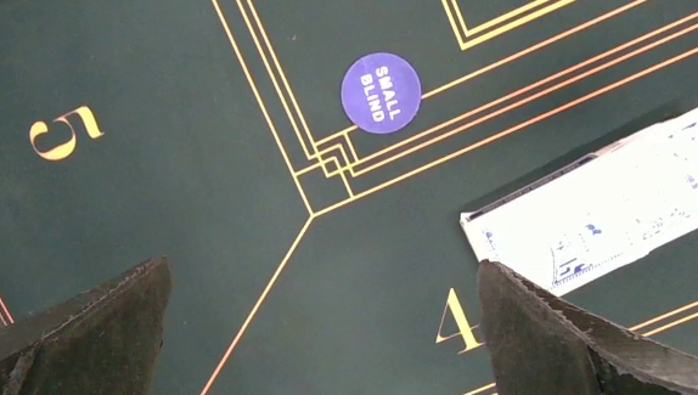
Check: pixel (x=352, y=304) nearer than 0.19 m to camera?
no
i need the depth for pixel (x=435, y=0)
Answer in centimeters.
30.0 cm.
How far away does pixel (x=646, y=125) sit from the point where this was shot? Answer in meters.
0.311 m, roughly.
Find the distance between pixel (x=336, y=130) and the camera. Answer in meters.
Estimated at 0.315 m.
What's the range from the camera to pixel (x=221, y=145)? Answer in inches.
The camera is 12.6 in from pixel (x=221, y=145).
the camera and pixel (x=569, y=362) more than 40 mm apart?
yes
